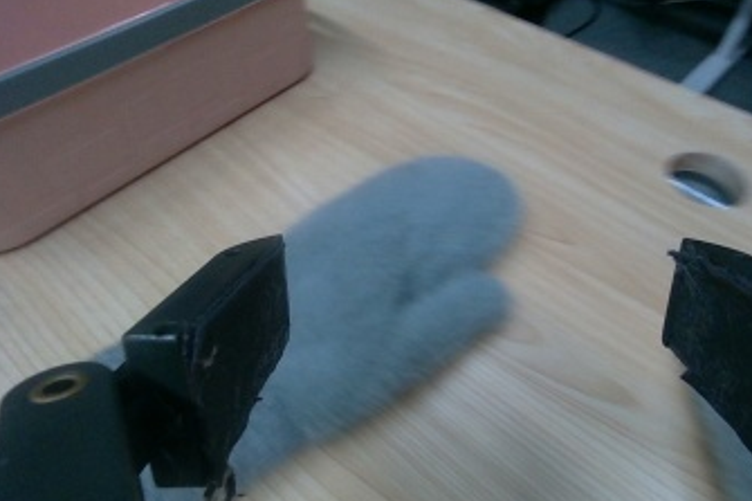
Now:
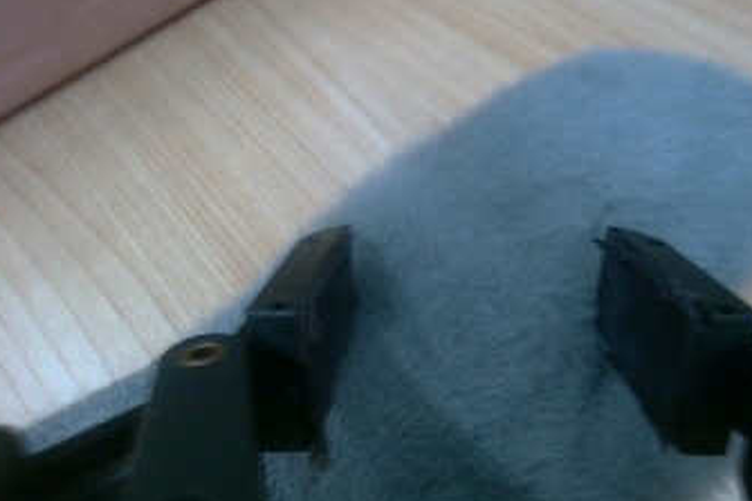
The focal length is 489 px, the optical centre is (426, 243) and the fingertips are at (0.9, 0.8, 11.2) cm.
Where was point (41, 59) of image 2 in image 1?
[120, 171]
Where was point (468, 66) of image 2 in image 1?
[361, 167]
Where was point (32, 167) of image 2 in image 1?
[112, 229]
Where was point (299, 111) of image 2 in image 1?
[266, 194]
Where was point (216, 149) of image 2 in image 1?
[218, 215]
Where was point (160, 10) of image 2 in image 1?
[184, 142]
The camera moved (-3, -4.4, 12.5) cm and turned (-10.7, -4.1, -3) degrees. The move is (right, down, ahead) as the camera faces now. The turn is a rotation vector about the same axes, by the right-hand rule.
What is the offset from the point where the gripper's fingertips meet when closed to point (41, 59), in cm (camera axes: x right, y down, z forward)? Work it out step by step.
Match in image 1: (120, 171)
Lens distortion: small
Without the rotation = (120, 171) rotated by (10.7, 4.1, 3) degrees = (160, 64)
Parallax in x = 160 - 41 = 119 px
Pixels from centre = 160 - 426 = -266 px
Depth = (focal length * move right - pixels from centre * move ahead) / parallax = (489 * (-3) - (-266) * 12.5) / 119 = (-1467 - (-3325)) / 119 = 1858 / 119 = 15.6 cm
Right of the camera ≈ -12.5 cm
Down from the camera ≈ -5.9 cm
From the fingertips = (right, down, depth) - fingertips = (-12.5, -5.9, 15.6) - (0.9, 0.8, 11.2) = (-13.4, -6.7, 4.4) cm
Between the fingers? no
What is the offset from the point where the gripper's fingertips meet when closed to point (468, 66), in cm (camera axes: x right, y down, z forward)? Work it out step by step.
Match in image 1: (361, 167)
Lens distortion: small
Without the rotation = (361, 167) rotated by (10.7, 4.1, 3) degrees = (401, 68)
Parallax in x = 401 - 468 = -67 px
Pixels from centre = 401 - 426 = -25 px
Depth = (focal length * move right - pixels from centre * move ahead) / parallax = (489 * (-3) - (-25) * 12.5) / (-67) = (-1467 - (-312.5)) / (-67) = -1154.5 / (-67) = 17.2 cm
Right of the camera = (x - centre x) * depth / focal length = (468 - 426) * 17.2 / 489 = 1.5 cm
Down from the camera = (y - centre y) * depth / focal length = (66 - 243) * 17.2 / 489 = -6.2 cm
From the fingertips = (right, down, depth) - fingertips = (1.5, -6.2, 17.2) - (0.9, 0.8, 11.2) = (0.6, -7.0, 6.0) cm
Between the fingers? no
